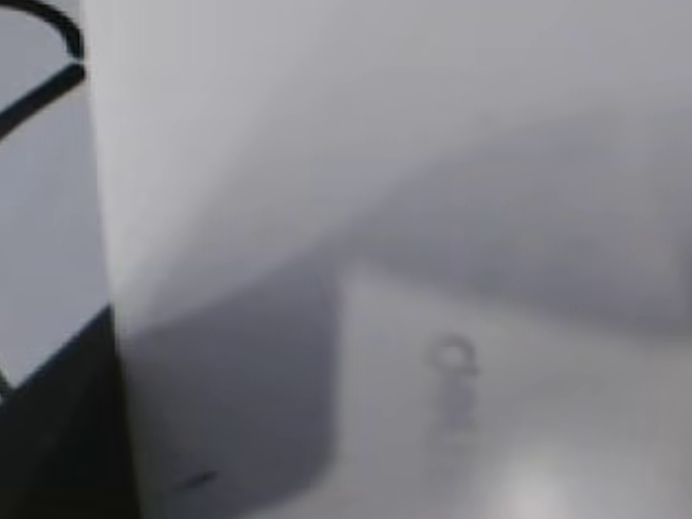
the eraser seen at x=452, y=82 distance to camera (cm) ... 8.7
the point at x=622, y=235 distance to camera (cm) ... 9.2
the eraser seen at x=452, y=82 to the point at x=279, y=380 straight line (cm) ... 3.2
depth reading for the point at x=529, y=358 (cm) ... 9.8
